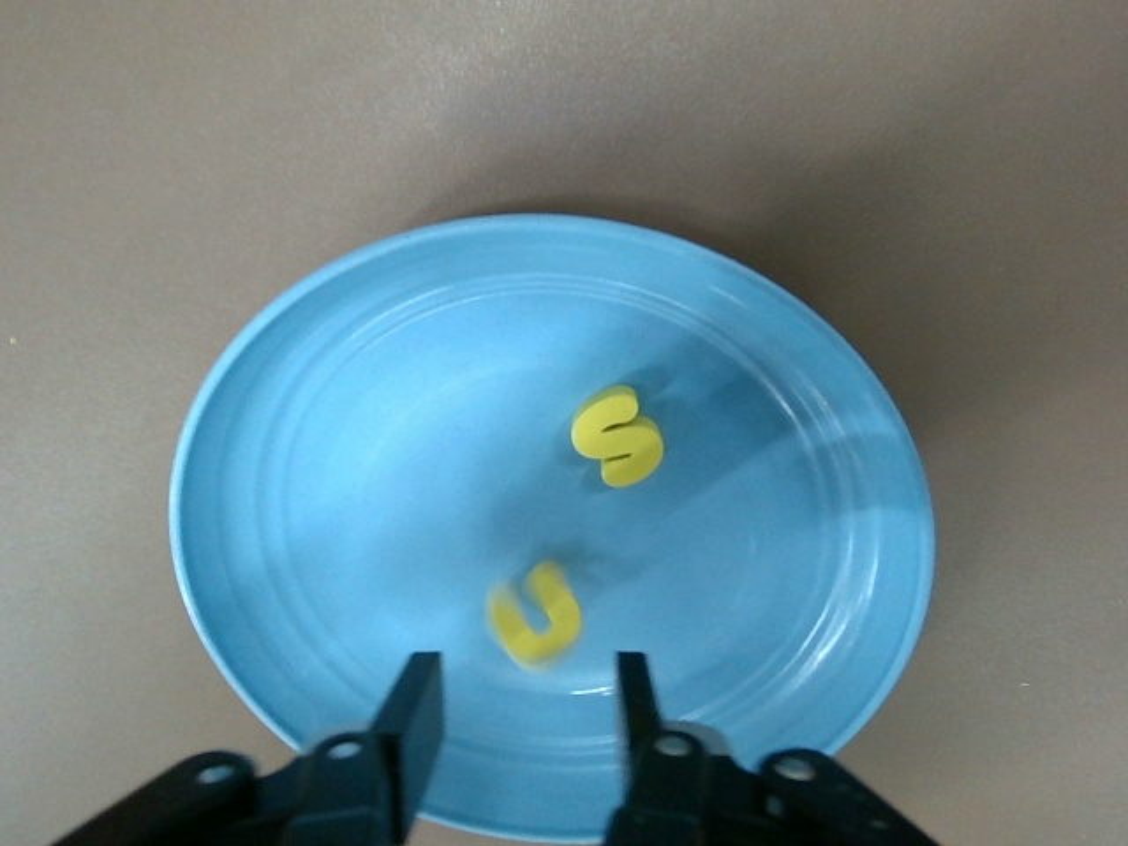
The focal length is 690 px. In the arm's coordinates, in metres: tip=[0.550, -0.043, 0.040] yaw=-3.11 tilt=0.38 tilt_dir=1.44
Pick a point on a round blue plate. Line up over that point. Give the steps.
Round blue plate: at (318, 459)
Going straight down, the gripper lands at: (541, 589)
Gap right in the picture ~ -0.059 m
Gap up in the picture ~ 0.042 m
Picture right, in the arm's axes = (cos(yaw), sin(yaw)) = (cos(-3.11), sin(-3.11)) = (-1.000, -0.032)
Picture up, in the arm's axes = (-sin(yaw), cos(yaw)) = (0.032, -1.000)
Move = gap right * picture right + gap up * picture up = -0.059 * (-1.000, -0.032) + 0.042 * (0.032, -1.000) = (0.060, -0.040) m
New position = tip + move = (0.550, -0.043) + (0.060, -0.040) = (0.610, -0.083) m
Length of the move = sqrt(0.060**2 + (-0.040)**2) = 0.072 m
Lined up to begin with (within 0.02 m)? 0.072 >= 0.02, so no
